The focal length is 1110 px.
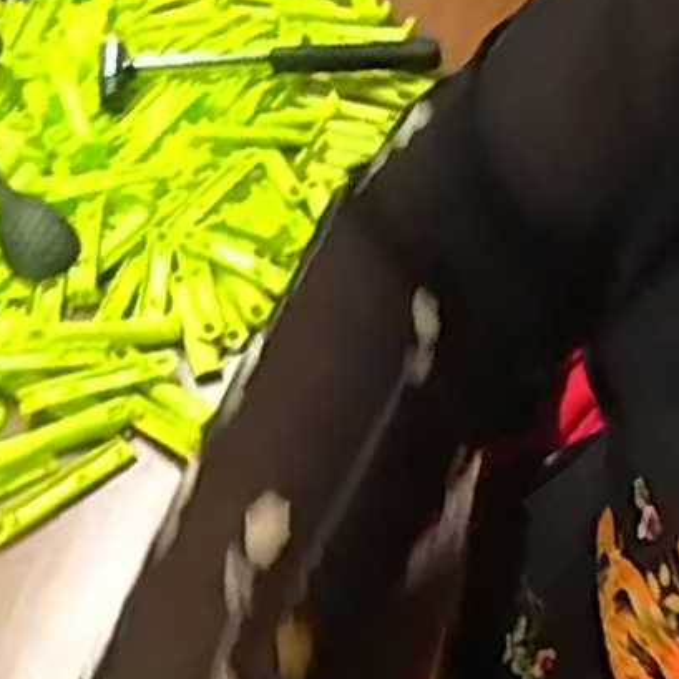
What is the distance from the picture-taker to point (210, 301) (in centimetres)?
56.5

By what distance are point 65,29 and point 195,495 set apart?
0.489m

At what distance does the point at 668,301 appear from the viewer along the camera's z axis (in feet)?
1.009

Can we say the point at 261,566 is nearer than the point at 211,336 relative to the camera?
Yes

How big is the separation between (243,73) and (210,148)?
0.068m

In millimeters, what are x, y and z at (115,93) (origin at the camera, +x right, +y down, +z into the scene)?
(-134, -147, 668)

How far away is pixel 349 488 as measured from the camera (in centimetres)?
33.9

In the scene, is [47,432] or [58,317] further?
[58,317]

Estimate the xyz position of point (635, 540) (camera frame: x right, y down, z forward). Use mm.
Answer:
(104, 71, 394)

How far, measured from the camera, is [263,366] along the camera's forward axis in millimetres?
364

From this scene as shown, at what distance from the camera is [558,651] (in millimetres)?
452

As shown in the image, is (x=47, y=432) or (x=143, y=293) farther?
(x=143, y=293)

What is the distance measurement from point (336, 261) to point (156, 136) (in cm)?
30.9

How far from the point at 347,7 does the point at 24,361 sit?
0.364 metres

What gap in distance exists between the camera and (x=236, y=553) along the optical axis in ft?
1.079

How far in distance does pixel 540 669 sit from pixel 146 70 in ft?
1.395

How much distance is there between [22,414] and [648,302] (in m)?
0.314

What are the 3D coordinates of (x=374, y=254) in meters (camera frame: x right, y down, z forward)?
(0.011, -0.028, 0.370)

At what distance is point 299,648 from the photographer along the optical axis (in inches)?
12.91

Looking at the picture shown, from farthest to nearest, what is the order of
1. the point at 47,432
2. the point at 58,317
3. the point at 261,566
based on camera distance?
the point at 58,317 → the point at 47,432 → the point at 261,566

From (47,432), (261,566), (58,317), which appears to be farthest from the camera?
(58,317)

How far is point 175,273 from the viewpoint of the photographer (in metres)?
0.580

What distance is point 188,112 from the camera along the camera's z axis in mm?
657
